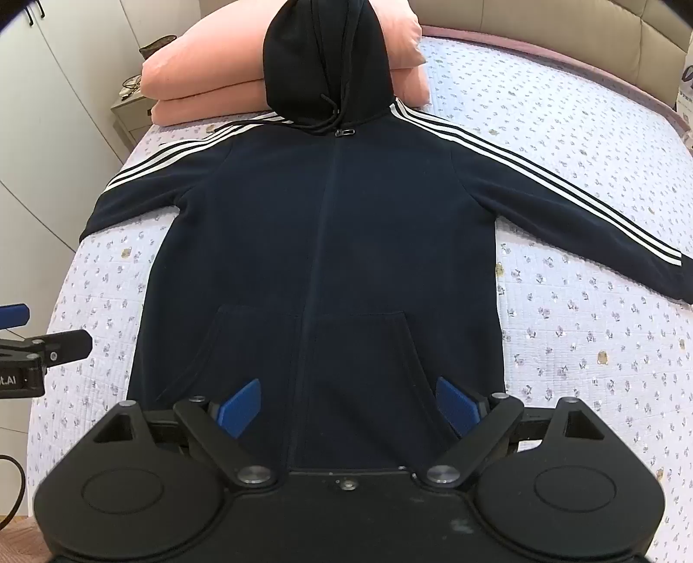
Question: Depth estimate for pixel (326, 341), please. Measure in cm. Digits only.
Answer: 36.4

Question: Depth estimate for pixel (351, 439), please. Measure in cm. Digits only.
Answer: 32.2

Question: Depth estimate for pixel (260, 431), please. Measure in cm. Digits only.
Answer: 32.6

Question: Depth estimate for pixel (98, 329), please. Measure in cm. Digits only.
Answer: 39.3

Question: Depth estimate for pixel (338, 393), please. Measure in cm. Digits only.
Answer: 34.1

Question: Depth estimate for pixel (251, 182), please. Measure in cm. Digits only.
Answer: 47.3

